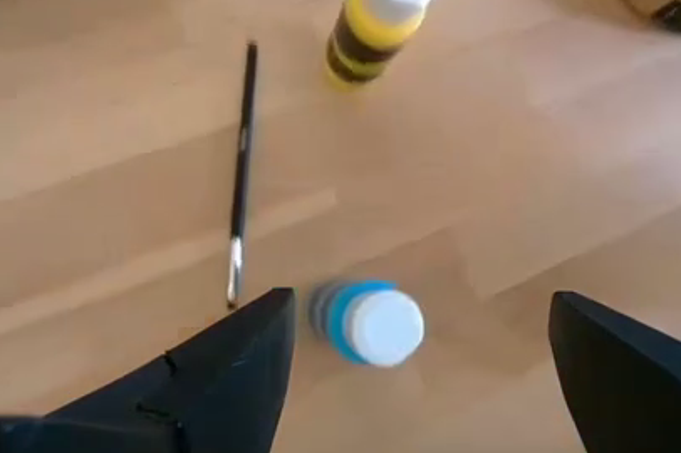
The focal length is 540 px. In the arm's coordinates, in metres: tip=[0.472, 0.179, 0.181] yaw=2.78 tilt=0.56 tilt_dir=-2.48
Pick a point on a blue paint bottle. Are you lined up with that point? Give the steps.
Blue paint bottle: at (369, 324)
Where the gripper would land: (283, 296)
Offset right in the image ~ 0.015 m
Offset up in the image ~ -0.008 m
Image right, in the arm's axes = (cos(yaw), sin(yaw)) = (cos(2.78), sin(2.78)) = (-0.935, 0.354)
Image up, in the arm's axes = (-sin(yaw), cos(yaw)) = (-0.354, -0.935)
Move = offset right * image right + offset up * image up = 0.015 * (-0.935, 0.354) + (-0.008) * (-0.354, -0.935) = (-0.011, 0.013) m
Target = tip + move = (0.472, 0.179) + (-0.011, 0.013) = (0.461, 0.192) m
Length of the move = sqrt((-0.011)**2 + 0.013**2) = 0.017 m
Lined up (within 0.02 m)? 0.017 < 0.02, so yes
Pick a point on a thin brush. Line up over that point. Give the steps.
Thin brush: at (240, 171)
Where the gripper would land: (283, 296)
Offset right in the image ~ -0.024 m
Offset up in the image ~ 0.064 m
Image right, in the arm's axes = (cos(yaw), sin(yaw)) = (cos(2.78), sin(2.78)) = (-0.935, 0.354)
Image up, in the arm's axes = (-sin(yaw), cos(yaw)) = (-0.354, -0.935)
Move = offset right * image right + offset up * image up = -0.024 * (-0.935, 0.354) + 0.064 * (-0.354, -0.935) = (0.000, -0.068) m
Target = tip + move = (0.472, 0.179) + (0.000, -0.068) = (0.472, 0.111) m
Length of the move = sqrt(0.000**2 + (-0.068)**2) = 0.068 m
Lined up before the move (within 0.02 m)? 0.068 >= 0.02, so no
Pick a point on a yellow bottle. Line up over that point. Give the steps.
Yellow bottle: at (379, 14)
Where the gripper would land: (283, 296)
Offset right in the image ~ 0.024 m
Offset up in the image ~ 0.115 m
Image right, in the arm's axes = (cos(yaw), sin(yaw)) = (cos(2.78), sin(2.78)) = (-0.935, 0.354)
Image up, in the arm's axes = (-sin(yaw), cos(yaw)) = (-0.354, -0.935)
Move = offset right * image right + offset up * image up = 0.024 * (-0.935, 0.354) + 0.115 * (-0.354, -0.935) = (-0.063, -0.099) m
Target = tip + move = (0.472, 0.179) + (-0.063, -0.099) = (0.409, 0.080) m
Length of the move = sqrt((-0.063)**2 + (-0.099)**2) = 0.117 m
Lined up before the move (within 0.02 m)? 0.117 >= 0.02, so no
